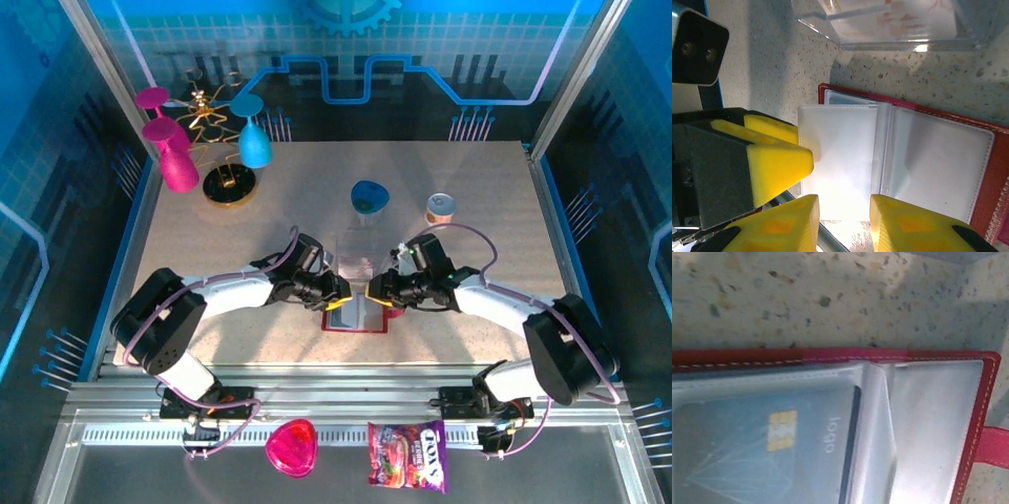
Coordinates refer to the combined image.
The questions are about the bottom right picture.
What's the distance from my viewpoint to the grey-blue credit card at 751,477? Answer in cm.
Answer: 10.1 centimetres.
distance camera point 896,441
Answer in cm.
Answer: 14.0 centimetres.
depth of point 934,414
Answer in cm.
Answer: 14.9 centimetres.
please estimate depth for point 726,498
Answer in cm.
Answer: 9.9 centimetres.
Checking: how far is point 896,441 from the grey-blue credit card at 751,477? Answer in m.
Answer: 0.058 metres.
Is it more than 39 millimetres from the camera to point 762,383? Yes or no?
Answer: Yes.
